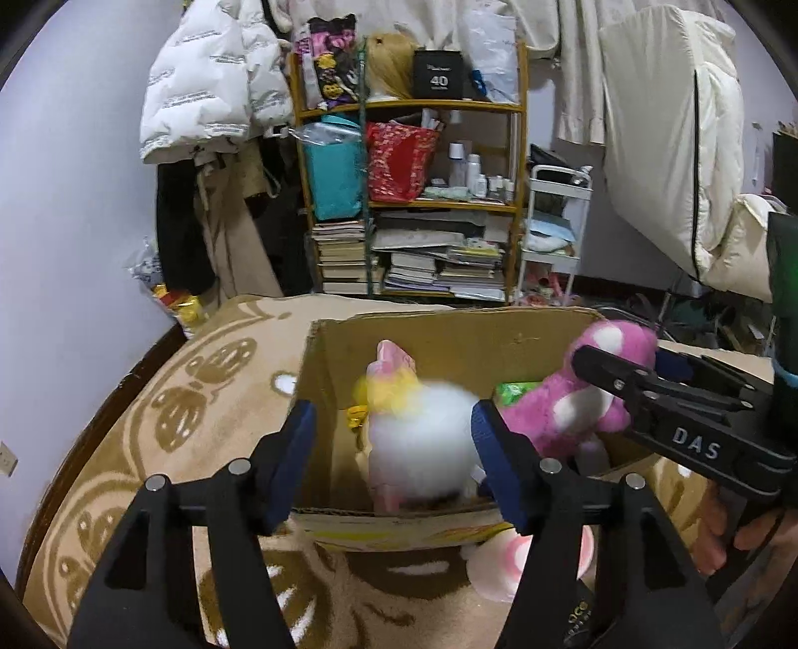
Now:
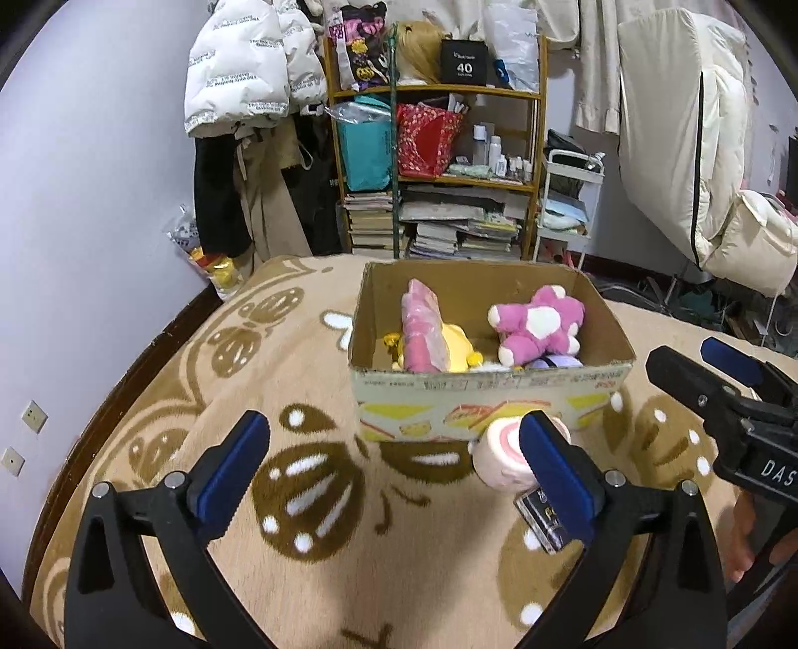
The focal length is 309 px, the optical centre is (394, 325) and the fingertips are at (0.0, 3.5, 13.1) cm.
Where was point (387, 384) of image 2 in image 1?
[340, 522]
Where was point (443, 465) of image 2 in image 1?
[428, 575]
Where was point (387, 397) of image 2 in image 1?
[344, 529]
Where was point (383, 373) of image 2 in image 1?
[331, 512]
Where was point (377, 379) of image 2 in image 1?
[325, 519]
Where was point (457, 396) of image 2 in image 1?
[440, 523]
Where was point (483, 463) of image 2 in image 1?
[480, 581]
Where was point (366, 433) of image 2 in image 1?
[326, 546]
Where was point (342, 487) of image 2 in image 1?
[304, 604]
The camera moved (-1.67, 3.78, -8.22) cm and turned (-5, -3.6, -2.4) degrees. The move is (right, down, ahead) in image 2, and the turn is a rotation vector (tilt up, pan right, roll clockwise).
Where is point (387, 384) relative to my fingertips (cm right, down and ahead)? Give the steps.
Match in image 1: (340, 522)
Lens distortion: too large to triangulate
Estimated depth ≈ 20.7 cm
Right of the camera = (x - centre x) · depth / focal length = (387 - 394) · 20.7 / 309 = -0.5 cm
Down from the camera = (y - centre y) · depth / focal length = (384 - 325) · 20.7 / 309 = 4.0 cm
From the fingertips = (right, down, depth) - fingertips = (-0.5, 4.0, 20.7) - (0.0, 3.5, 13.1) = (-0.5, 0.5, 7.6) cm
Would the fingertips close on that exact spot? no
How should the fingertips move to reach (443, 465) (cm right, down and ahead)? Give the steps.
Match in image 1: (428, 575)
Lens distortion: too large to triangulate
Estimated depth ≈ 26.4 cm
Right of the camera ≈ 4.5 cm
Down from the camera ≈ 13.0 cm
From the fingertips = (right, down, depth) - fingertips = (4.5, 13.0, 26.4) - (0.0, 3.5, 13.1) = (4.5, 9.5, 13.3) cm
Would the fingertips close on that exact spot? no
